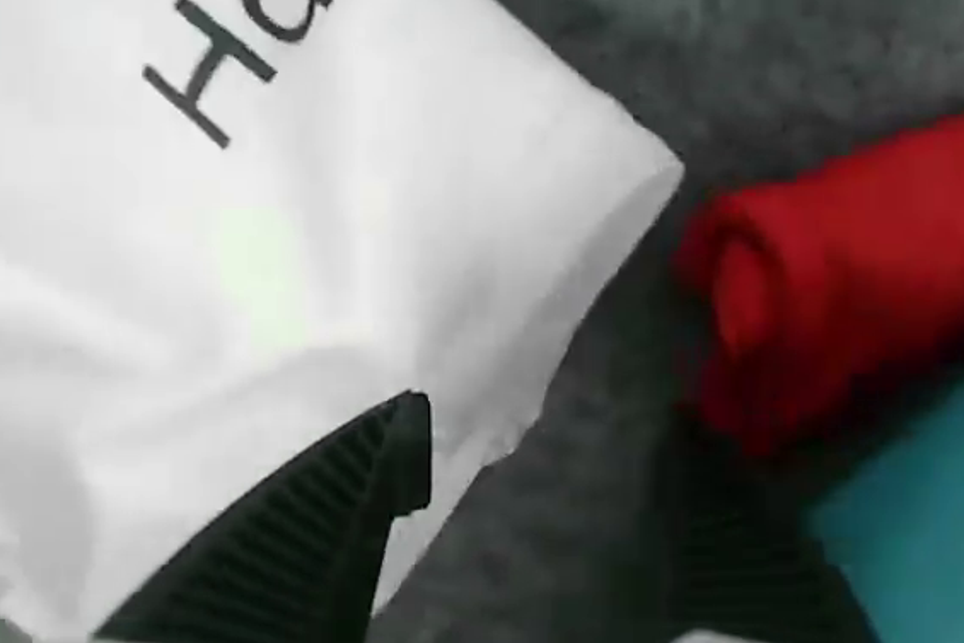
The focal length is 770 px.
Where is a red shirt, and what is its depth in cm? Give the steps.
Position in the image: (843, 273)
Endpoints: (824, 164), (901, 383)
Apparent size = √((901 - 824)² + (383 - 164)²) = 232 px
True size ≈ 4.4 cm
Depth = focal length · true size / apparent size = 770 · 4.4 / 232 = 14.6 cm
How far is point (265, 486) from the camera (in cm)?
10.1
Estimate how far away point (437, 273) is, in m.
0.147
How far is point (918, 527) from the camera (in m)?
0.113
